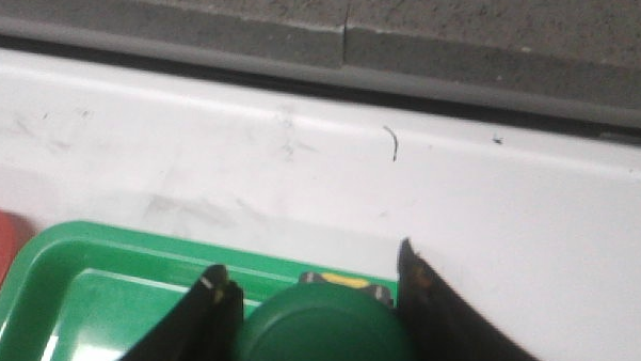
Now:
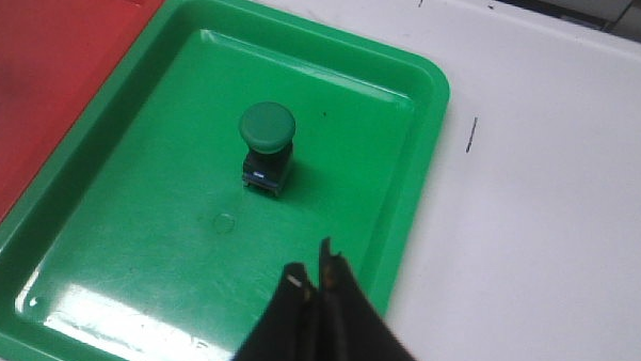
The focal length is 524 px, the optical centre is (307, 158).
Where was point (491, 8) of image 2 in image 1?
[497, 142]
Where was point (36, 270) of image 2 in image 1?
out of view
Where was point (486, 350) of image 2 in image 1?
out of view
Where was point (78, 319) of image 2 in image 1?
out of view
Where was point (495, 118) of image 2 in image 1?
[534, 347]
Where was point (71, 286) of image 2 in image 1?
out of view
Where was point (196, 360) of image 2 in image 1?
out of view
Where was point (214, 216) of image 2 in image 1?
out of view
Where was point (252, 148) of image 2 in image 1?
out of view
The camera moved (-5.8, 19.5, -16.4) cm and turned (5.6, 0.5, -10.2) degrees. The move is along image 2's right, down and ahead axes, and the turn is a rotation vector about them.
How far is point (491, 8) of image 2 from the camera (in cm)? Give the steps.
Same point in image 1: (497, 142)
Lens distortion: small
Corrected for the turn = (497, 142) rotated by (-5.6, -0.5, 10.2) degrees = (488, 227)
Disparity in y = 227 - 8 = 219 px
Pixels from centre = 227 - 158 = 69 px
Depth = (focal length * move down - pixels from centre * move ahead) / disparity = (524 * 19.5 - 69 * (-16.4)) / 219 = (10218 - (-1131.6)) / 219 = 11349.6 / 219 = 51.8 cm
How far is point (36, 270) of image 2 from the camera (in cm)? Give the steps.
Same point in image 1: out of view, so can't triangulate
Estimated depth ~ 36.3 cm
